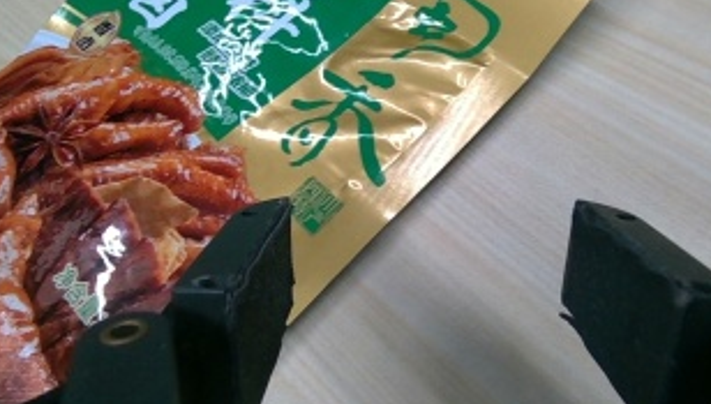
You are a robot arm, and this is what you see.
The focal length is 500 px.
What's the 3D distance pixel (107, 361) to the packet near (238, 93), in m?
About 0.119 metres

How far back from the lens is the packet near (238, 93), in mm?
About 166 millimetres

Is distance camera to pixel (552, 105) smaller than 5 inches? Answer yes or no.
No

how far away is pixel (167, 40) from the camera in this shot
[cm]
About 18.0 centimetres

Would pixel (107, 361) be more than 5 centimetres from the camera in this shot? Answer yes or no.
Yes

